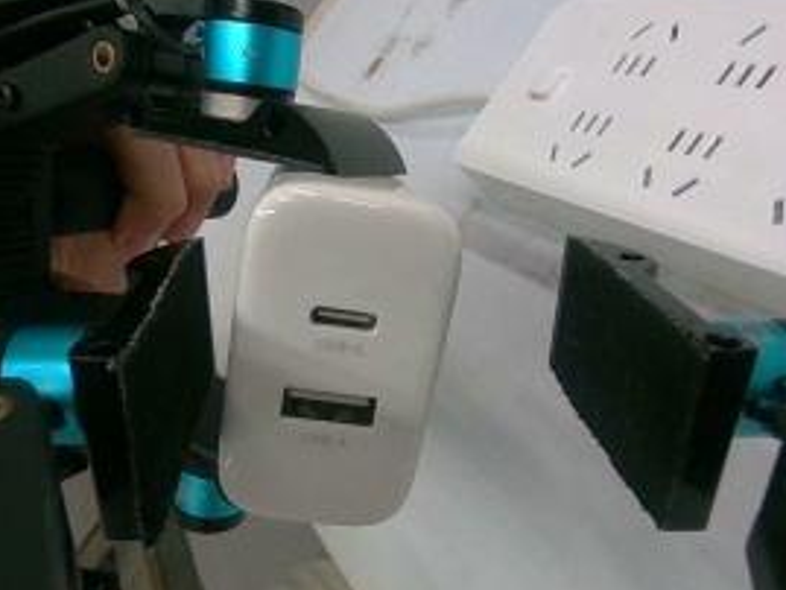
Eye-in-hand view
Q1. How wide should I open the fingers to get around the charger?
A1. approx. 2.7 centimeters

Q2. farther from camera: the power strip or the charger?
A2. the power strip

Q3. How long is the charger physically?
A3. approx. 4.7 centimeters

